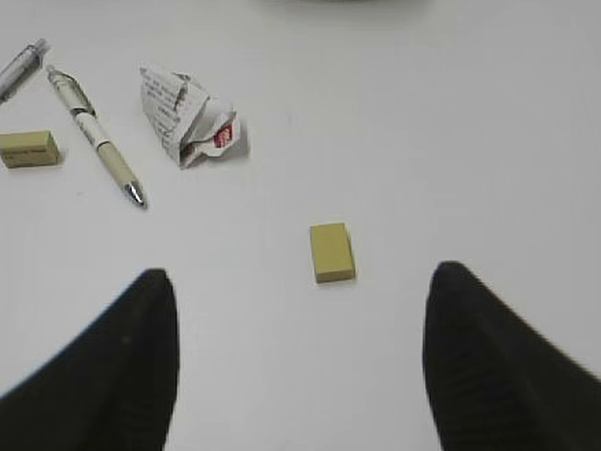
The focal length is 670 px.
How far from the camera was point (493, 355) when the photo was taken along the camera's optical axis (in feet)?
0.29

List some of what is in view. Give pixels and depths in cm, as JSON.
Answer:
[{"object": "waste paper", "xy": [187, 117], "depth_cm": 41.8}]

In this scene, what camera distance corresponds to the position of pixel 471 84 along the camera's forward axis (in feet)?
1.51

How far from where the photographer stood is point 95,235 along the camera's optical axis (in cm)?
40.2

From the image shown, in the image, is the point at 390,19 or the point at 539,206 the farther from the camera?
the point at 390,19

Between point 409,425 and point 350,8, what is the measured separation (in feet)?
1.04

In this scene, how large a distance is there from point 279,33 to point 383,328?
0.25 meters

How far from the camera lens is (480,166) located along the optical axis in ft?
1.38

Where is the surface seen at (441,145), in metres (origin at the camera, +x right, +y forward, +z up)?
(0.091, 0.431, 0.051)

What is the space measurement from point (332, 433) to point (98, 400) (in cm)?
26.9

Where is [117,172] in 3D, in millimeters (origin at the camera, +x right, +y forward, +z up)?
(-113, 419, 33)

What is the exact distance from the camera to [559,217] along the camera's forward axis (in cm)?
39.8

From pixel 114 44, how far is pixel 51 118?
3.14 inches

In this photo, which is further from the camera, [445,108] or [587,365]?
[445,108]

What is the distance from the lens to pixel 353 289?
0.38m

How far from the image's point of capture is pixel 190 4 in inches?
20.48

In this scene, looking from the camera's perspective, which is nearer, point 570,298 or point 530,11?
point 570,298

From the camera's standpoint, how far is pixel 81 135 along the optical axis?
446mm
